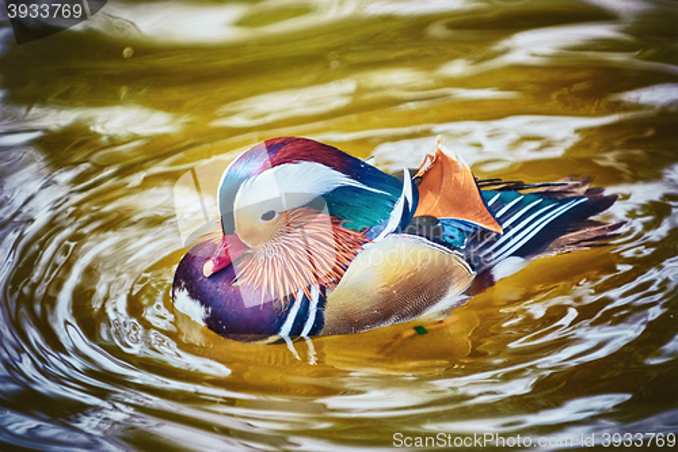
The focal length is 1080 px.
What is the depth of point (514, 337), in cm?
80.8
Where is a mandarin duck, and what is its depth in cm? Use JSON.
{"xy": [364, 239], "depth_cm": 79.7}
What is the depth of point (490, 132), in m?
1.08
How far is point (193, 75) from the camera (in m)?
1.14
